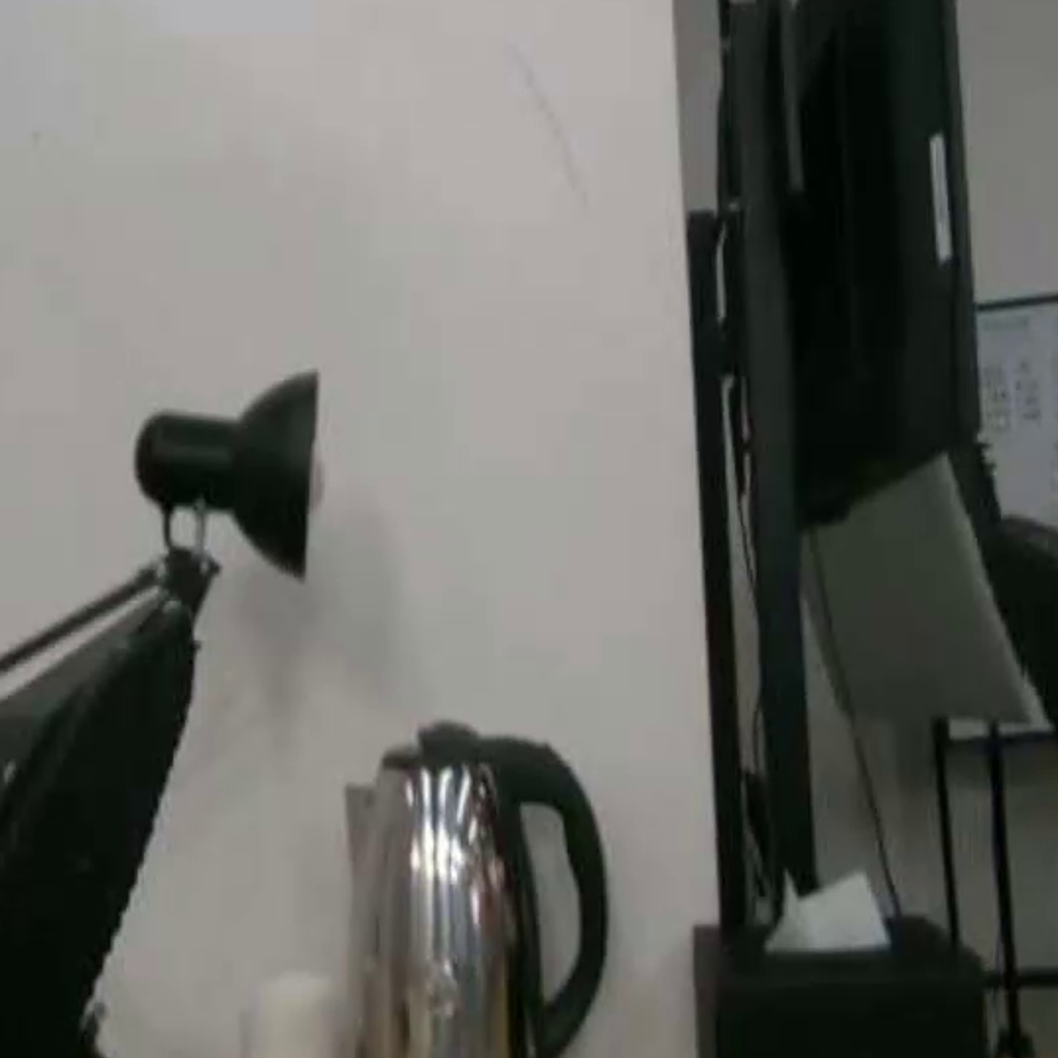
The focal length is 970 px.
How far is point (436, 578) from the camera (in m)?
0.85
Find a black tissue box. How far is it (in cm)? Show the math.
Position in the image: (816, 1045)
Opposite edges: (699, 1037), (986, 1023)
Size in pixels = √((986 - 699)² + (1037 - 1023)²) = 287 px
Real size ≈ 20.9 cm
Distance from the camera = focal length · real size / size in pixels = 970 · 20.9 / 287 = 70.6 cm
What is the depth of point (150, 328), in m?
0.88
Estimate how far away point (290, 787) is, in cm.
85.2
